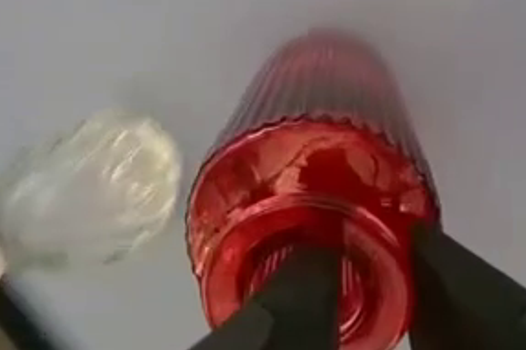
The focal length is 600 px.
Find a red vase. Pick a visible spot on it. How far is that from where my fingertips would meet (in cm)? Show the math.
Where the fingertips would meet: at (368, 247), depth ≈ 11.0 cm
Red vase: at (314, 175), depth ≈ 10.4 cm
Ahead = object depth − fingertip depth = 10.4 − 11.0 = -0.6 cm
Right of the fingertips ≈ -1.0 cm
Down from the fingertips ≈ -1.4 cm
Straight-line distance = √(ahead² + right² + down²) = √((-0.6)² + (-1.0)² + (-1.4)²) = 1.8 cm
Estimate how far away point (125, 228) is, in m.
0.27
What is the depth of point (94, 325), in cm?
28.3
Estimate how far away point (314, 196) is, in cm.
9.9
